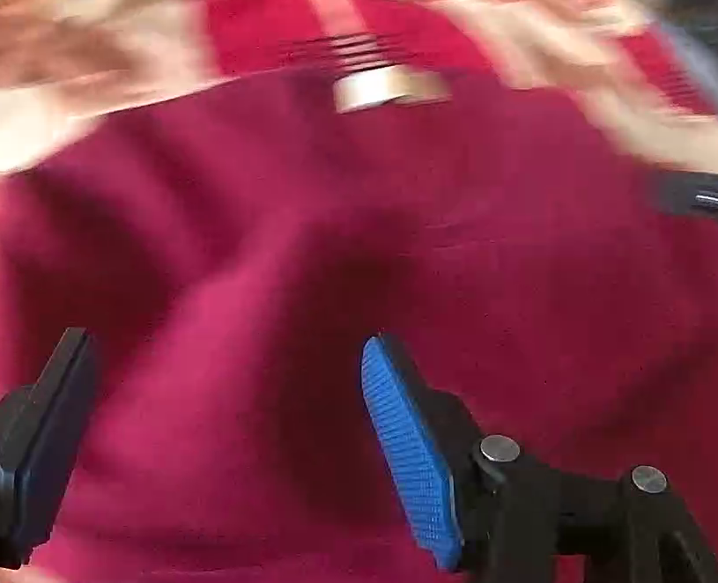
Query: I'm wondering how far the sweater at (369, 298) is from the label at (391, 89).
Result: About 0.123 metres
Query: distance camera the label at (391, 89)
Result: About 0.281 metres
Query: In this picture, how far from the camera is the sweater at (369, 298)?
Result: About 0.230 metres
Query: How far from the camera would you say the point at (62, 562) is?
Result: About 0.148 metres
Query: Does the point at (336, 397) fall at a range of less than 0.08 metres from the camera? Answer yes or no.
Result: No
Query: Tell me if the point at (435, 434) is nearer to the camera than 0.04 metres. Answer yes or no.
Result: No
